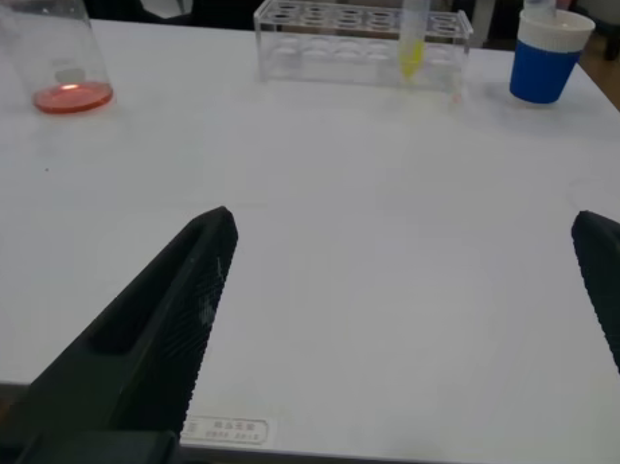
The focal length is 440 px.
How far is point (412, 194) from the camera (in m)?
0.37
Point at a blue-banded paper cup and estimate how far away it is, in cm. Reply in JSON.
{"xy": [553, 42], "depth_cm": 44.6}
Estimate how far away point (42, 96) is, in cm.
40.7
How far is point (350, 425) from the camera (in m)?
0.22
